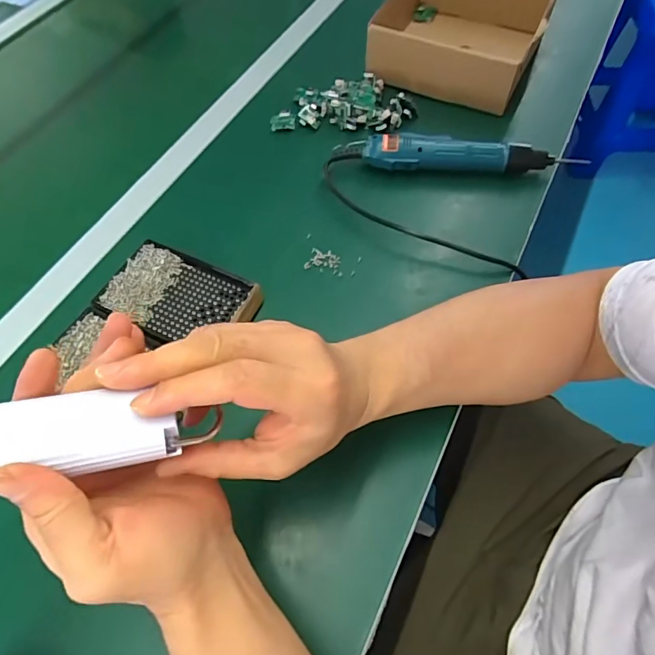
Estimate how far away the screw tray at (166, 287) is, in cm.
45.2
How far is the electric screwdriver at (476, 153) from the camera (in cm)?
52.9
